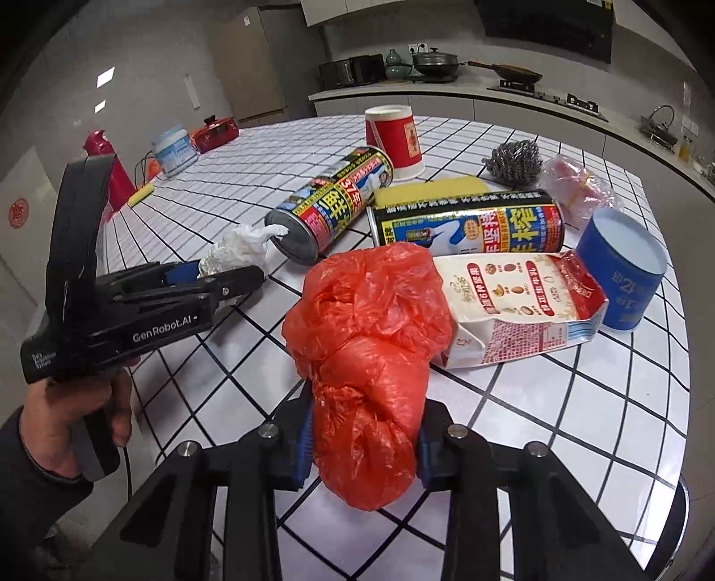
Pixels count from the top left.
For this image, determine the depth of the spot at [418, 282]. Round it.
0.11 metres
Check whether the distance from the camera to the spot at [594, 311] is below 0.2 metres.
Yes
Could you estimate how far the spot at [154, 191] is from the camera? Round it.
0.62 metres
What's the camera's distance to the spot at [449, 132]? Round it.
0.38 metres
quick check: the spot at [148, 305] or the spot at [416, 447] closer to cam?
The spot at [416, 447]
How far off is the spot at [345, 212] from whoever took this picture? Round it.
0.20 metres
